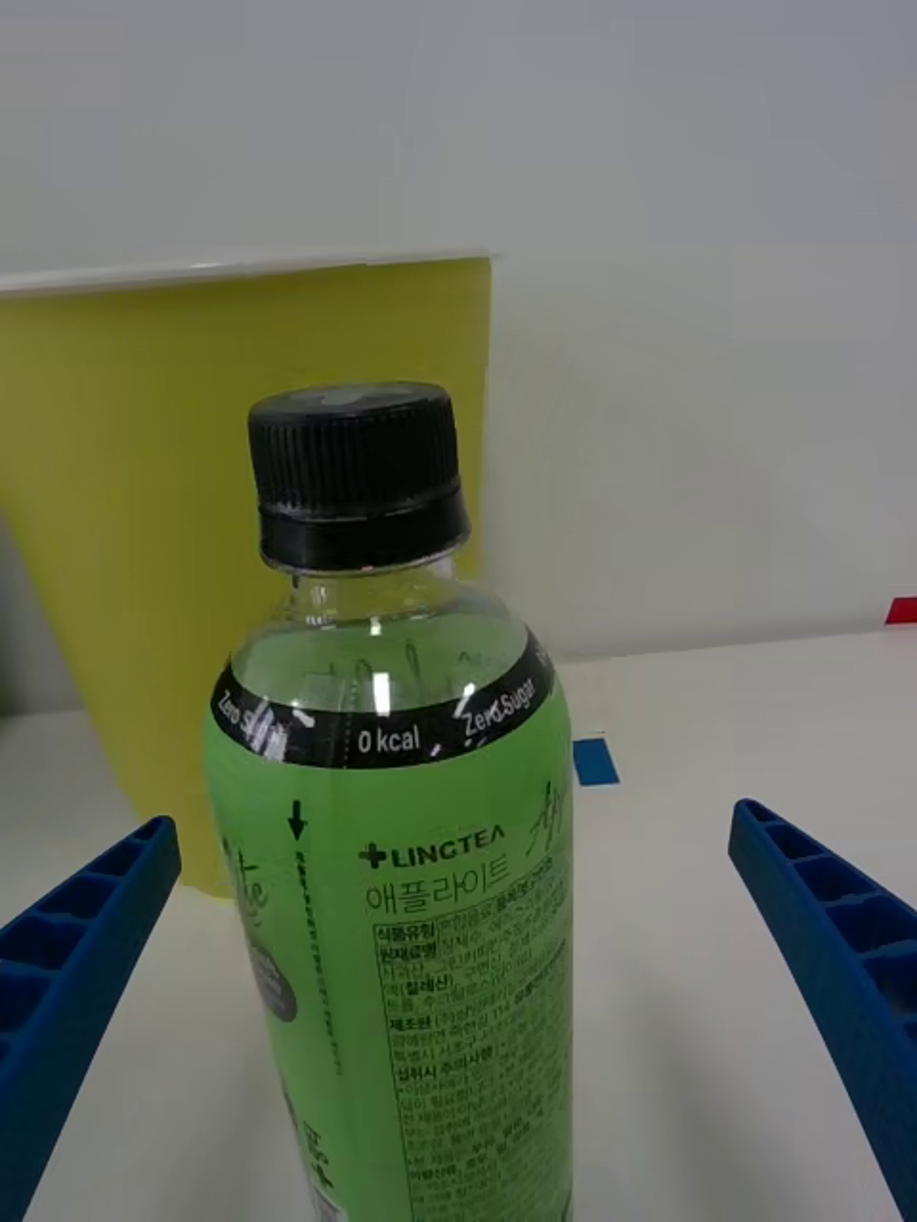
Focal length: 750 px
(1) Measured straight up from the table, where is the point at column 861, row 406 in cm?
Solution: 14.3
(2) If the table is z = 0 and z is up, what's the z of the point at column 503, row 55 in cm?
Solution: 31.5
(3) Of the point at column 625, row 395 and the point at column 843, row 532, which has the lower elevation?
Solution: point at column 843, row 532
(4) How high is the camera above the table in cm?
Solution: 22.3
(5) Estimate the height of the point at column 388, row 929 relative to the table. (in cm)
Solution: 13.6
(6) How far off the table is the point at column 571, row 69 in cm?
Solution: 30.8
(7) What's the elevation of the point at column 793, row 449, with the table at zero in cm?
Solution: 12.1
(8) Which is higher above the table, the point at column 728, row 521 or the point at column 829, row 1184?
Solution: point at column 728, row 521
